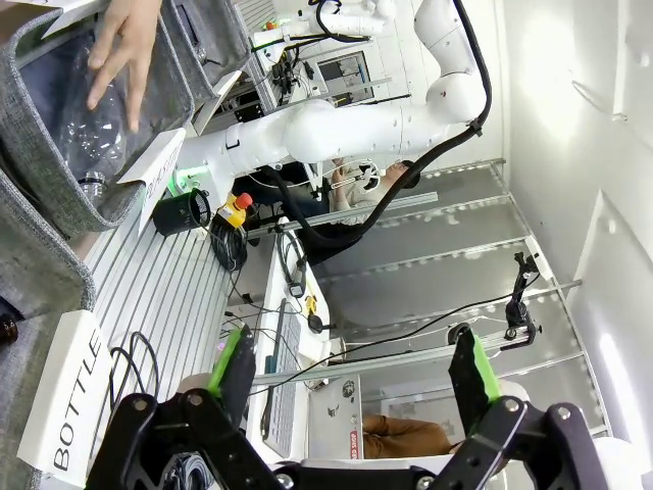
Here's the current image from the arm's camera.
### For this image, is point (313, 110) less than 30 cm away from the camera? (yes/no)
no

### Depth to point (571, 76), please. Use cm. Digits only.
189

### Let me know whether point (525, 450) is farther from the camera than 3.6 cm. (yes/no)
yes

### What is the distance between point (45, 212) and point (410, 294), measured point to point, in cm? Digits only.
292

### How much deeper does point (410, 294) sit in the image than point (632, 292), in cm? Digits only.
133

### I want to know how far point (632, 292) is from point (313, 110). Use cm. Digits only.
216

